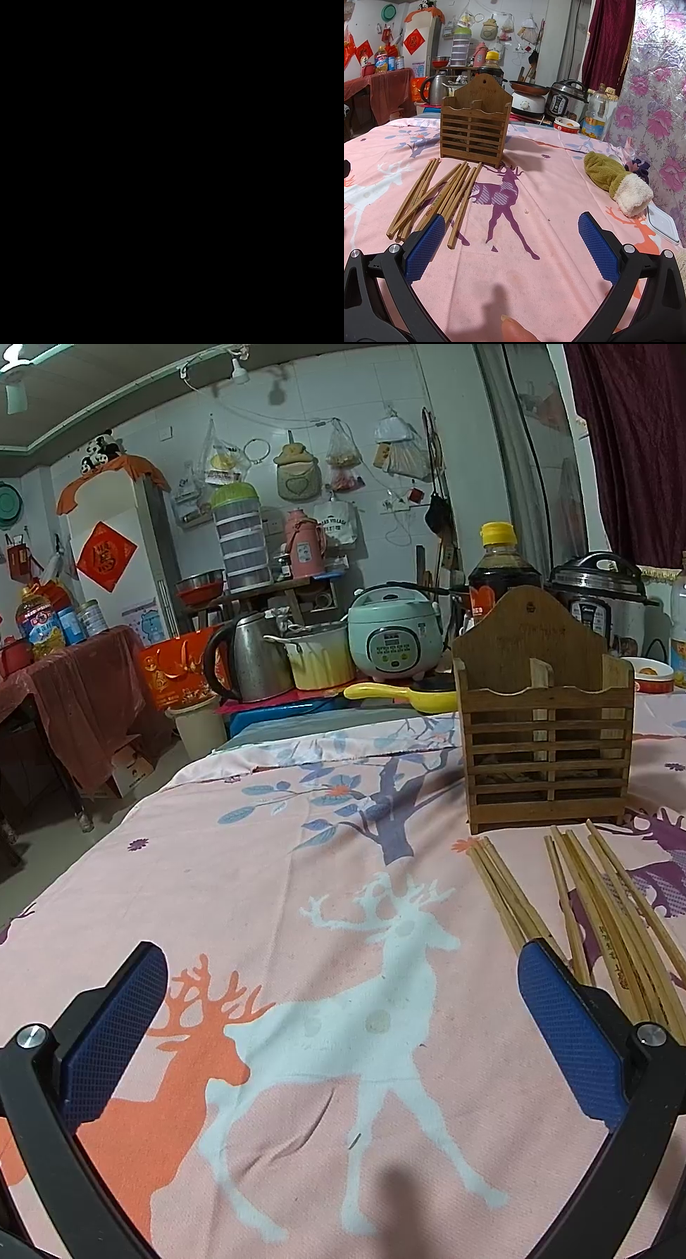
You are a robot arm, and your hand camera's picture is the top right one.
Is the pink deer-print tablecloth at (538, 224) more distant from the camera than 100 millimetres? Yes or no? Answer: Yes.
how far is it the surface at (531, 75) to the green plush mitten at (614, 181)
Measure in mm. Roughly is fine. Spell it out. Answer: Two thousand two hundred fifty-two millimetres.
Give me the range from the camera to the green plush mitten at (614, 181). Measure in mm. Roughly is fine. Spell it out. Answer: Two hundred ninety-five millimetres.
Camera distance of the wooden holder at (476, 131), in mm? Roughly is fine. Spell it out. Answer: Three hundred twenty-three millimetres.
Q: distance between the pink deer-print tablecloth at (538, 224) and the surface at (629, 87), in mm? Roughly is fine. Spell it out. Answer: Six hundred seventy-five millimetres.
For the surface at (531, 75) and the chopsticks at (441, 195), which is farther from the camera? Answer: The surface at (531, 75).
